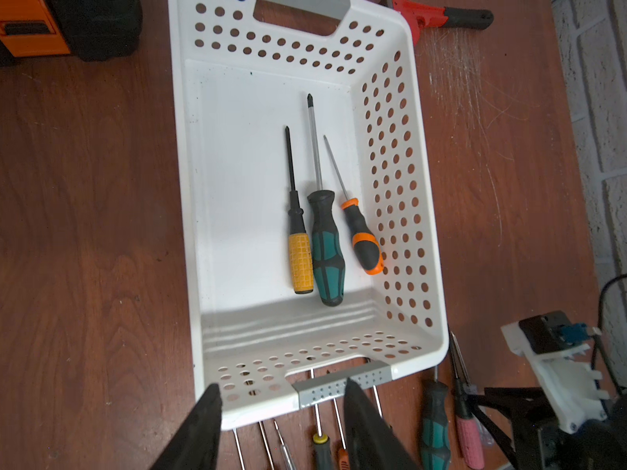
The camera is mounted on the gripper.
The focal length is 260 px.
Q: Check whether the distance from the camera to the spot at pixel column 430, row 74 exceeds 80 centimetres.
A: No
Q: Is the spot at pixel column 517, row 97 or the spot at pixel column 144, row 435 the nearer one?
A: The spot at pixel column 144, row 435
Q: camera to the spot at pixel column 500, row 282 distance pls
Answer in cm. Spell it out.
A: Forty-one centimetres
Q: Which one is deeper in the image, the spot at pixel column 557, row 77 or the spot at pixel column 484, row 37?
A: The spot at pixel column 557, row 77
